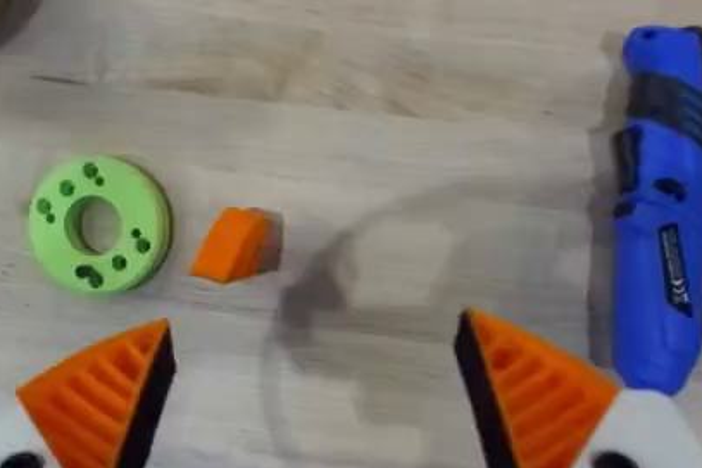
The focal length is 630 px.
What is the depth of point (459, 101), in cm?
38.9
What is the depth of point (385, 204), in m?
0.40
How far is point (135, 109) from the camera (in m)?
0.41
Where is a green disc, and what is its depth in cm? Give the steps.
Position in the image: (109, 180)
Edges: (28, 226), (169, 226)
Size in pixels = 169 - 28 = 141 px
True size ≈ 9.2 cm
Depth = focal length * true size / size in pixels = 630 * 9.2 / 141 = 41.1 cm
